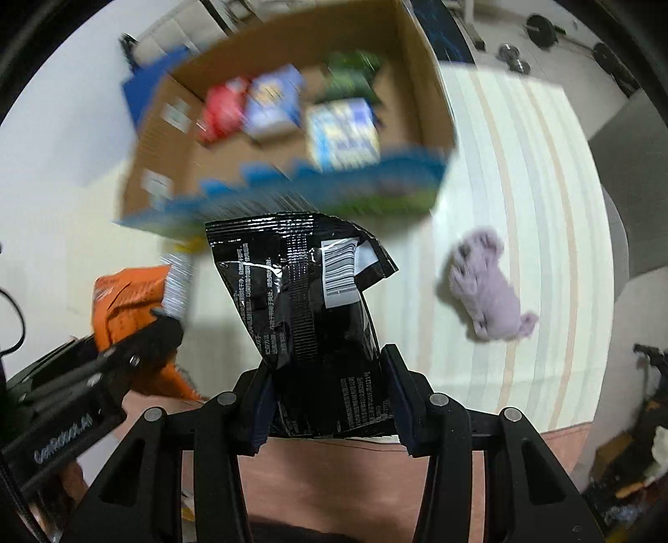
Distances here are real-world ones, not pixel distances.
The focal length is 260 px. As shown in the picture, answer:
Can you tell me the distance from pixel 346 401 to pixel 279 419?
2.9cm

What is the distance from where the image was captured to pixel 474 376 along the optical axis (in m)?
0.18

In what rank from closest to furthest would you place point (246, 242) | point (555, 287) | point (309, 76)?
point (246, 242), point (555, 287), point (309, 76)

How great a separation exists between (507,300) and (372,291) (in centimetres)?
11.0

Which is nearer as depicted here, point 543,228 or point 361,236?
point 361,236

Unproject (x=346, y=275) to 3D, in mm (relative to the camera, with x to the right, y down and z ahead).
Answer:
(5, -2, 92)

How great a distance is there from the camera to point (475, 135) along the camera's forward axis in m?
0.18

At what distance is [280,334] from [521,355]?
0.20 metres

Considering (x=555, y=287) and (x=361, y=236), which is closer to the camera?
(x=361, y=236)

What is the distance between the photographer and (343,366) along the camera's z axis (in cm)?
9.5

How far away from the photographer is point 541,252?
16.8 centimetres

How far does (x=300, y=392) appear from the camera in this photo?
95mm

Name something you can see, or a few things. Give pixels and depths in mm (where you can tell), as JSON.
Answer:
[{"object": "open cardboard box", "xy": [426, 84]}, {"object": "black snack bag", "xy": [305, 301], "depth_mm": 92}, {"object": "striped tablecloth", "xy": [522, 167], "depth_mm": 173}, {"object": "purple plush toy", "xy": [489, 288]}]

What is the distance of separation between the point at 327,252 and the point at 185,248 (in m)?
0.24

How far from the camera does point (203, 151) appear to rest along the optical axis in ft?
0.85

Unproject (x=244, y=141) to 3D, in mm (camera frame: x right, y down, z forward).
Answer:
(-98, -154, 243)

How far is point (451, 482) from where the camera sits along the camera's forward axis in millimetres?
40

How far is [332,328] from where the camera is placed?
0.09 metres
